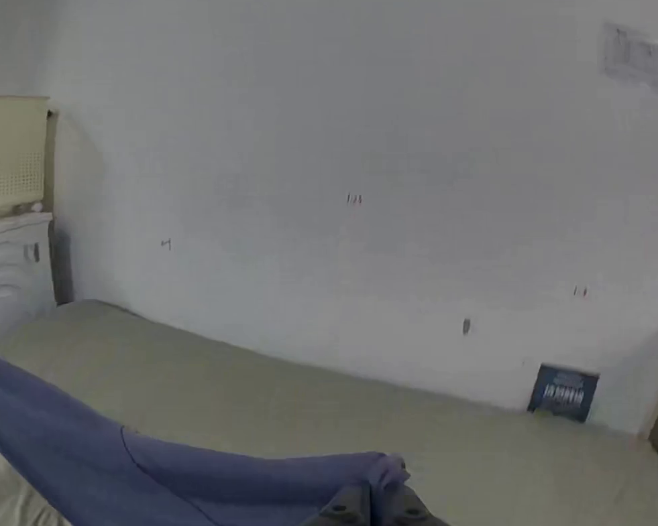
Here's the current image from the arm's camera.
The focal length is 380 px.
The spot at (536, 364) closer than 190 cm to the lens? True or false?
true
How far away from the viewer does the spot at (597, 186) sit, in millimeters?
The camera is 754 mm from the spot at (597, 186).
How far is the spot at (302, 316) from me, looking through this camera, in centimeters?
Close to 108.7 cm.
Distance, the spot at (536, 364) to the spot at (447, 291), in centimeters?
They're about 31.5 cm apart.
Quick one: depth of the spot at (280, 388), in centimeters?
It's roughly 90.7 cm from the lens.
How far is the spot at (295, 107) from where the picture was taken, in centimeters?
The camera is 99.7 cm from the spot at (295, 107).
